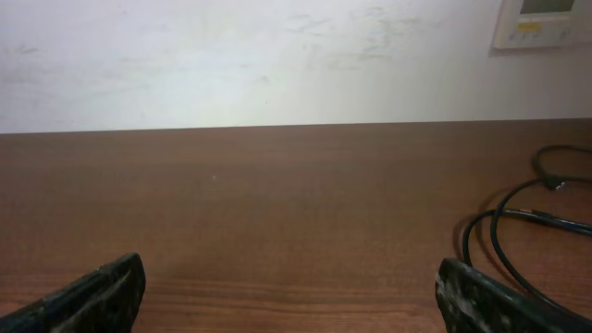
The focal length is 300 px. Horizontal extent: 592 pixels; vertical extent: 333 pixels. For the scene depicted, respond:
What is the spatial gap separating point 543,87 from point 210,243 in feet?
2.164

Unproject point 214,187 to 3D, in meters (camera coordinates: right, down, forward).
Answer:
(-0.117, 0.032, 0.442)

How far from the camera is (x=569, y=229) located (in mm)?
334

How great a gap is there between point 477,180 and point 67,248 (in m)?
0.538

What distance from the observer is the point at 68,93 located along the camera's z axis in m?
0.613

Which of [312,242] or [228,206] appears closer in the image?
[312,242]

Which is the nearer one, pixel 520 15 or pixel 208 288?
pixel 208 288

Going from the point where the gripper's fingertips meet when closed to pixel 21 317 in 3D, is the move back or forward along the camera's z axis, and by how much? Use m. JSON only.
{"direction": "back", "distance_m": 0.036}

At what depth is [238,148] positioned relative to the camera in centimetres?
54.7

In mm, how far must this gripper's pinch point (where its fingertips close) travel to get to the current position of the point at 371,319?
200

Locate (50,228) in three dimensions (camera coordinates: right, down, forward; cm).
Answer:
(-31.1, 8.0, 38.0)

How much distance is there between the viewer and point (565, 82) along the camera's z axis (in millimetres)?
562

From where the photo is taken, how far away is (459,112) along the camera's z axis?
23.62 inches

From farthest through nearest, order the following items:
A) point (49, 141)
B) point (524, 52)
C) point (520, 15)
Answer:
point (49, 141) → point (524, 52) → point (520, 15)

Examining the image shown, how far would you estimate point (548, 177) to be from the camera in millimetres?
421

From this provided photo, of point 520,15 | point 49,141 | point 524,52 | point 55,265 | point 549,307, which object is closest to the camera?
point 549,307

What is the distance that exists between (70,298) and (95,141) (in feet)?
2.132

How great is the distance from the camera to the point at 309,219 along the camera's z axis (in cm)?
37.1

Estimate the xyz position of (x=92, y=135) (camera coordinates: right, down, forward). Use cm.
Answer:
(-42.6, -6.3, 63.0)

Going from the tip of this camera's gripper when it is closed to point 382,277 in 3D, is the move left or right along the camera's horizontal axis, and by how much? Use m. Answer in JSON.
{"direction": "right", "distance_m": 0.087}

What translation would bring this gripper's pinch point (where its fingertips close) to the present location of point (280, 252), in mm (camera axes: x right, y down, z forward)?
(-14, 60, 233)

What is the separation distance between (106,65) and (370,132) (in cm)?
52.9

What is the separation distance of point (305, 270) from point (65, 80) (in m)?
0.623

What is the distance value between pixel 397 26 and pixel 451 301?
0.540 metres

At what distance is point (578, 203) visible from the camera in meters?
0.374

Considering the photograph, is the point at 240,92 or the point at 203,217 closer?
the point at 203,217

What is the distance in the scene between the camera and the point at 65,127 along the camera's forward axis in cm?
65.3
